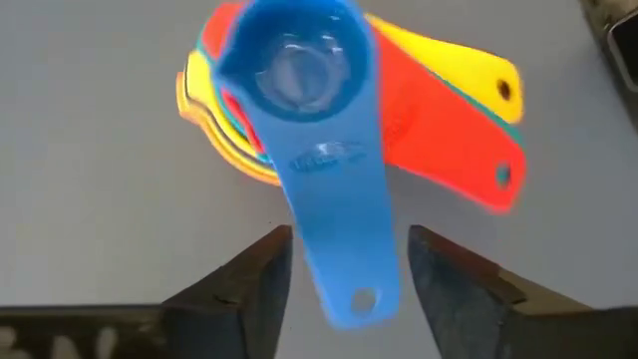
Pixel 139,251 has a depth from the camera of 0.166 m.
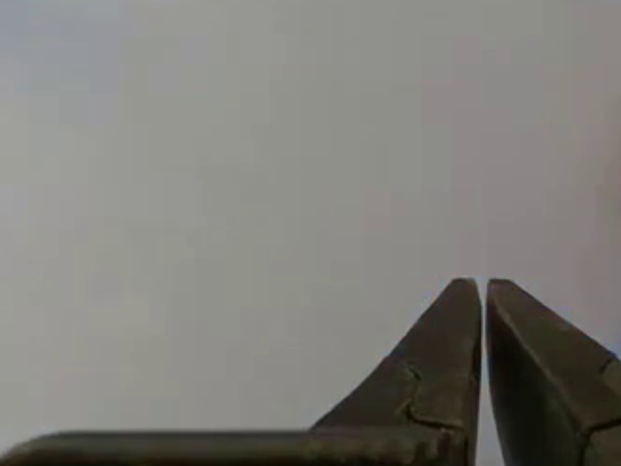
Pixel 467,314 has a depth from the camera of 0.086 m.
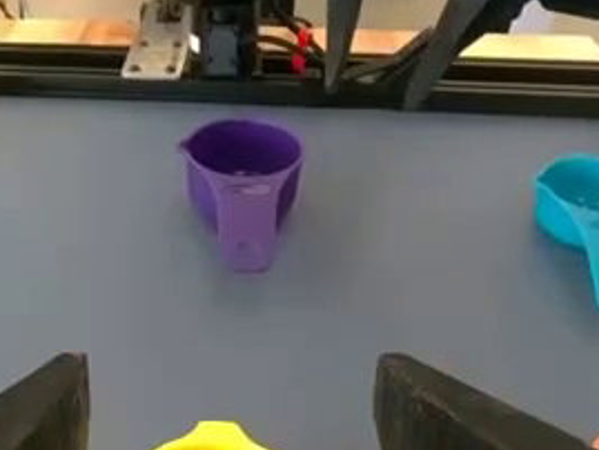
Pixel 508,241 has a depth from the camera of 0.474 m.
